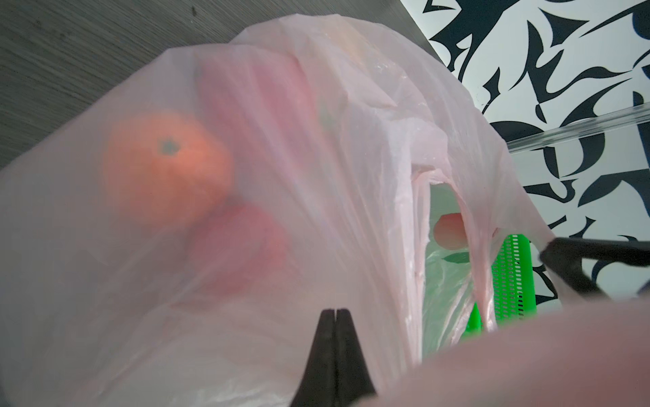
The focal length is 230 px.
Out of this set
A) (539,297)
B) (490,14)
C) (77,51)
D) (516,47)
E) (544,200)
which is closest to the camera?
(77,51)

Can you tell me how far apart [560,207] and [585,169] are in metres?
0.124

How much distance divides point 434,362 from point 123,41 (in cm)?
27.1

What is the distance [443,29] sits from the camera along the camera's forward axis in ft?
1.766

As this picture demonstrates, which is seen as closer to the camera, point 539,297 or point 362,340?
point 362,340

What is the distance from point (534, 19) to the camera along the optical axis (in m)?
0.493

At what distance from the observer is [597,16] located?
471 millimetres

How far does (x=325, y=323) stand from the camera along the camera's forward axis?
0.083m

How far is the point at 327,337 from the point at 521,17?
0.715 meters

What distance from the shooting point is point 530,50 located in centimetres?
55.2

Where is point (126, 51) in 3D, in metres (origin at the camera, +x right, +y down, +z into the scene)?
(-0.156, -0.101, 0.171)

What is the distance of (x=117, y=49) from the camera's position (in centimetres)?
16.7

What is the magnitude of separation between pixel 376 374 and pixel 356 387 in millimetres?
155

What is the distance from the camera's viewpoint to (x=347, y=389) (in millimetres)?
60

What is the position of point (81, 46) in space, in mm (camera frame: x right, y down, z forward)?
(-173, -95, 156)

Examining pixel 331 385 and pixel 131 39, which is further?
pixel 131 39

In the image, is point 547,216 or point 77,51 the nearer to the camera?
point 77,51

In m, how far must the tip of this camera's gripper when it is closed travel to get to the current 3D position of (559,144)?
1.015

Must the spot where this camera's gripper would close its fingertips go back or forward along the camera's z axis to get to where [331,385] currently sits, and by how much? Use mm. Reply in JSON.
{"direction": "back", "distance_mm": 32}

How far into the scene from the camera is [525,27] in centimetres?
51.1

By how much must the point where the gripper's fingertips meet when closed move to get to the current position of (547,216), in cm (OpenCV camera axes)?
(67.6, 1.4, 61.8)

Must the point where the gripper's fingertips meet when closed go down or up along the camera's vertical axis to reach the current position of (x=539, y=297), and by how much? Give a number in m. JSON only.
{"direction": "down", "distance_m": 0.232}

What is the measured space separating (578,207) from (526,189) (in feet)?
0.451

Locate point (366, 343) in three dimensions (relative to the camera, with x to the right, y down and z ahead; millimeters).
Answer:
(28, 116, 189)

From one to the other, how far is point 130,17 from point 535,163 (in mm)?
1048

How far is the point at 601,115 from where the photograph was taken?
675 mm

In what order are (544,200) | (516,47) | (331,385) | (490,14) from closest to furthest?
(331,385) < (490,14) < (516,47) < (544,200)
